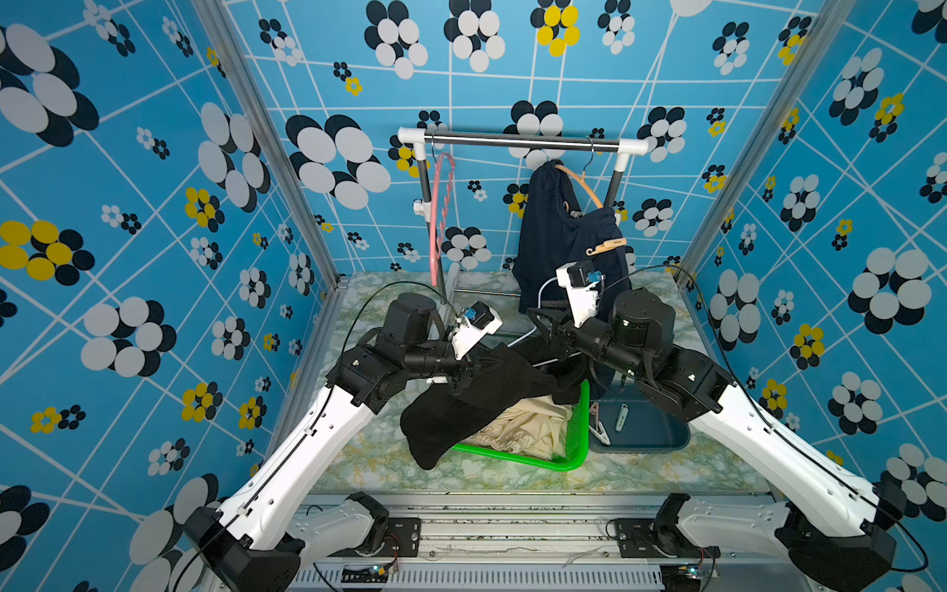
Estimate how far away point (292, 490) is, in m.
0.400
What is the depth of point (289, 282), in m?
1.020
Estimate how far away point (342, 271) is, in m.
1.255
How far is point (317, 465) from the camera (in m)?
0.425
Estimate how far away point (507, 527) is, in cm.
77.9
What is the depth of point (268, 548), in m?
0.394
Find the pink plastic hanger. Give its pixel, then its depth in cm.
(433, 259), 70.9 cm
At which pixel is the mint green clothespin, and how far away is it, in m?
(622, 418), 0.890 m
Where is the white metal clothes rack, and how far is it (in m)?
(447, 272), 1.191 m
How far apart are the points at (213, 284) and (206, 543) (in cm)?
53.1
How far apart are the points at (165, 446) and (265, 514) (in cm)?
40.7
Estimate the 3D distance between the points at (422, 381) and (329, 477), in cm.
44.2
